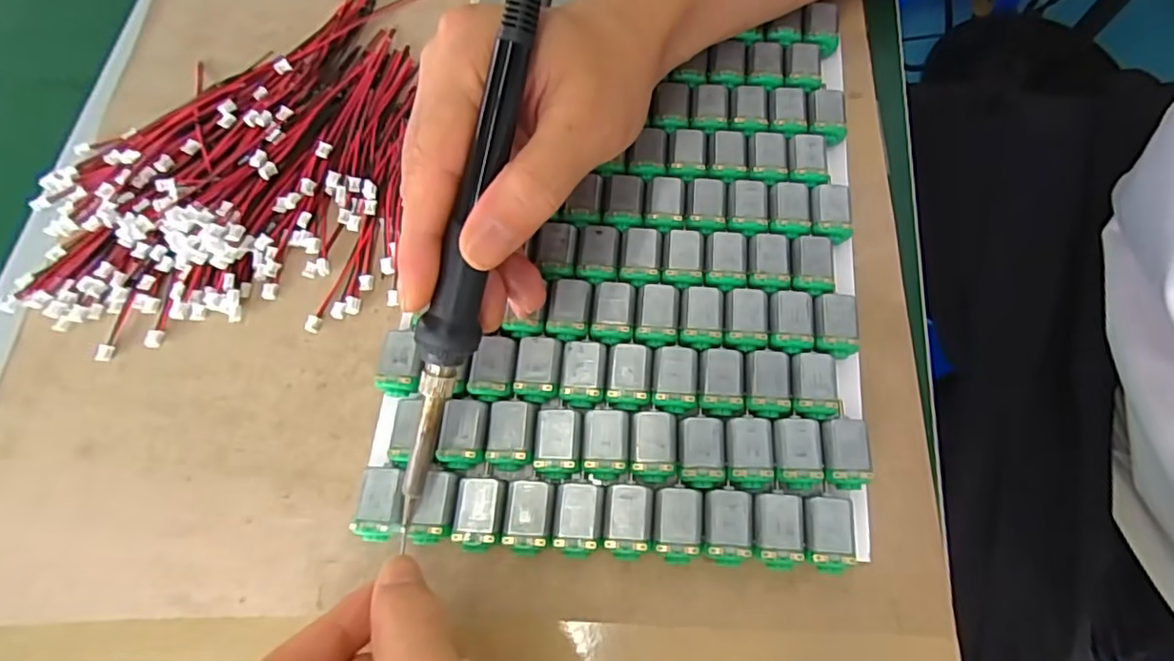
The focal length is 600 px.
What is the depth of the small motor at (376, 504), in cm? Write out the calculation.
Opposite edges: (380, 467), (373, 541)
True size ≈ 2.9 cm
Size in pixels = √((380 - 373)² + (541 - 467)²) = 74 px
Distance = focal length · true size / size in pixels = 600 · 2.9 / 74 = 23.5 cm
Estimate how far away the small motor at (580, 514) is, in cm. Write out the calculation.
Opposite edges: (577, 483), (577, 555)
True size ≈ 2.8 cm
Size in pixels = 555 - 483 = 72 px
Distance = focal length · true size / size in pixels = 600 · 2.8 / 72 = 23.3 cm
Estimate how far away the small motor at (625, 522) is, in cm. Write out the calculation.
Opposite edges: (630, 484), (626, 558)
True size ≈ 2.9 cm
Size in pixels = √((630 - 626)² + (558 - 484)²) = 74 px
Distance = focal length · true size / size in pixels = 600 · 2.9 / 74 = 23.5 cm
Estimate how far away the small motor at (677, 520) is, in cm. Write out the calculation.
Opposite edges: (677, 487), (677, 561)
True size ≈ 2.9 cm
Size in pixels = 561 - 487 = 74 px
Distance = focal length · true size / size in pixels = 600 · 2.9 / 74 = 23.5 cm
